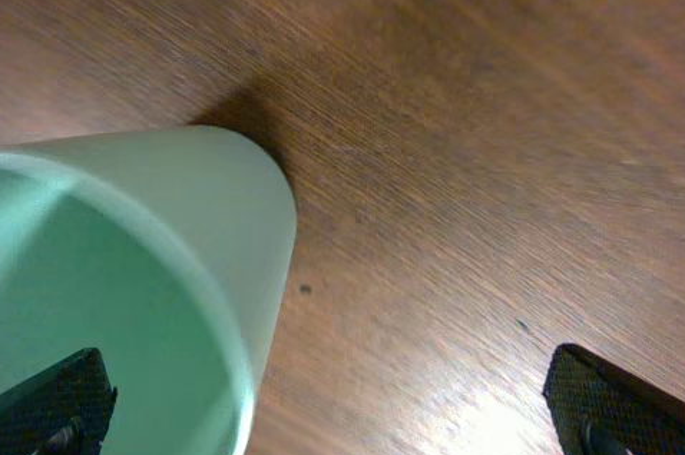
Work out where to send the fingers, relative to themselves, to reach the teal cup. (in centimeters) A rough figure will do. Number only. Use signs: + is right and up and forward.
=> -8, 0, 4
